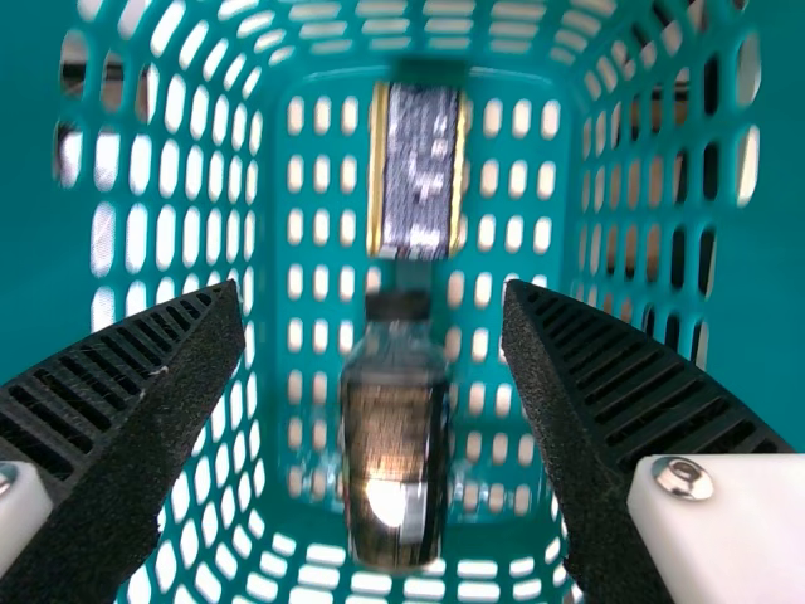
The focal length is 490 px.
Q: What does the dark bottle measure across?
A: 59 mm
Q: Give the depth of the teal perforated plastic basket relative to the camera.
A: 236 mm
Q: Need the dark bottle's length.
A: 161 mm
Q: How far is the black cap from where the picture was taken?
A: 280 mm
